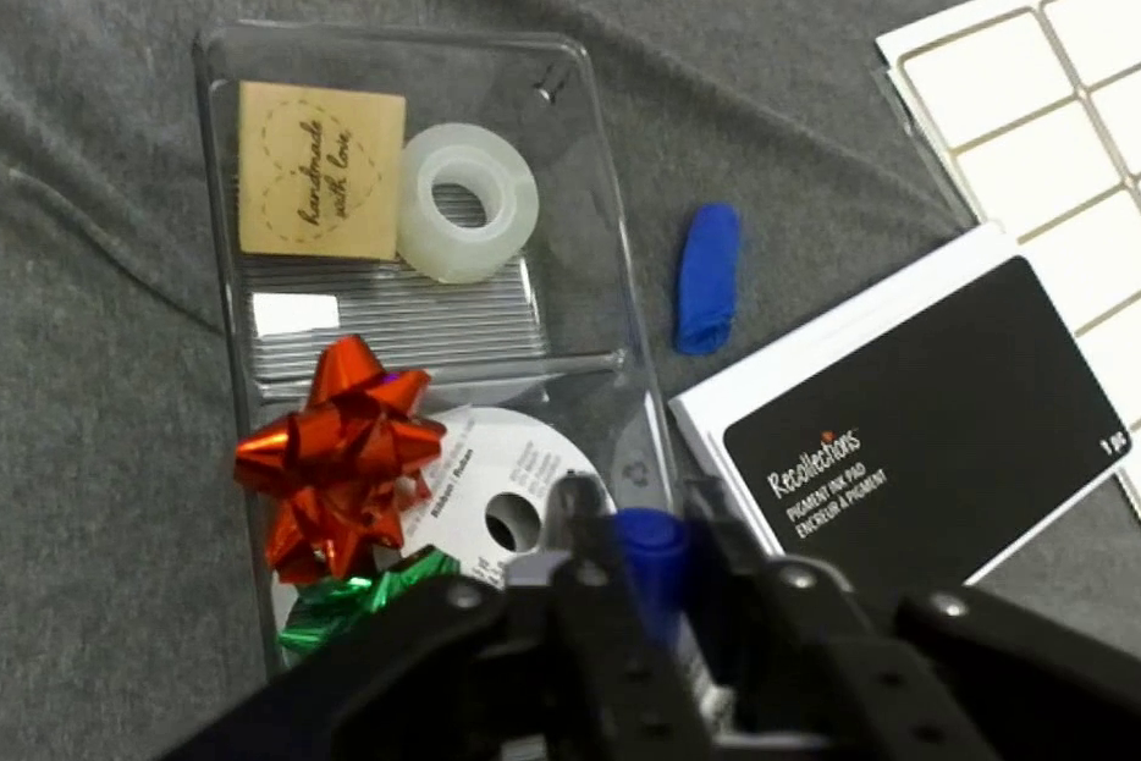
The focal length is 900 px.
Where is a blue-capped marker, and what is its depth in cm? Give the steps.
Location: (657, 574)
Edges: (644, 508), (680, 620)
Size in pixels = √((680 - 644)² + (620 - 508)²) = 118 px
Physical size ≈ 2.1 cm
Distance = focal length × physical size / size in pixels = 900 × 2.1 / 118 = 16.0 cm
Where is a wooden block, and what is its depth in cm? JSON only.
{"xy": [323, 172], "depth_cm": 28.3}
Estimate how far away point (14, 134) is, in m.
0.283
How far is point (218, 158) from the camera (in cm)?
30.4
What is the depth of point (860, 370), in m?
0.356
